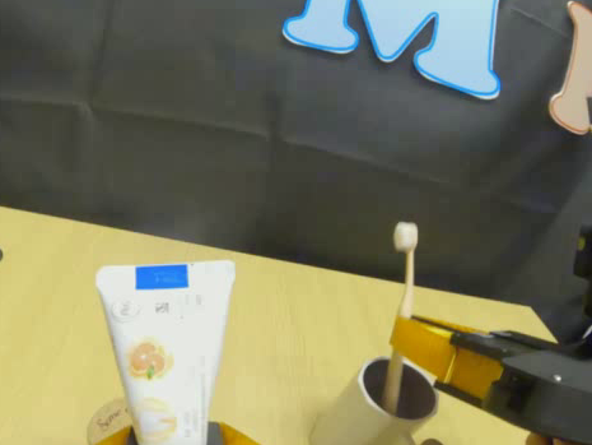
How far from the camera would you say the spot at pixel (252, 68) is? Approximately 657 millimeters.
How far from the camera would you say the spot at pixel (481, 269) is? Approximately 907 millimeters.
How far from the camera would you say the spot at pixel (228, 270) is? Approximately 113 millimeters.
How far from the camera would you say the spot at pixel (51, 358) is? Approximately 340 millimeters.
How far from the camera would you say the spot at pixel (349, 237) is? Approximately 817 millimeters.
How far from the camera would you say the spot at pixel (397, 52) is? Approximately 676 millimeters.
